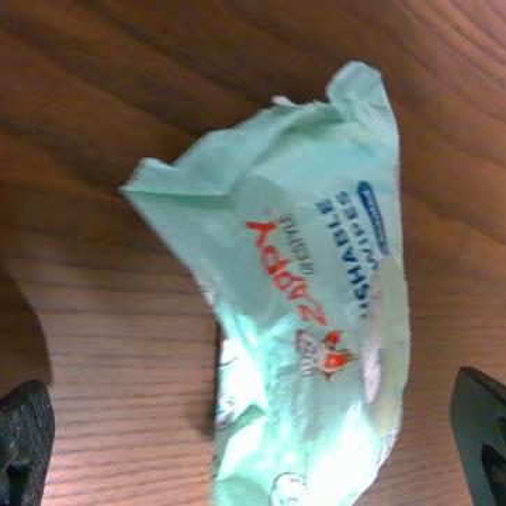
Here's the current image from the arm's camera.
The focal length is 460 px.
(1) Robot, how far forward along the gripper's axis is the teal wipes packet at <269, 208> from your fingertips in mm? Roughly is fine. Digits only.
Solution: 22
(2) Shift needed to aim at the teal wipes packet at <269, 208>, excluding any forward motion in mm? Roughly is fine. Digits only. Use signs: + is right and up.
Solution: [+6, +38]
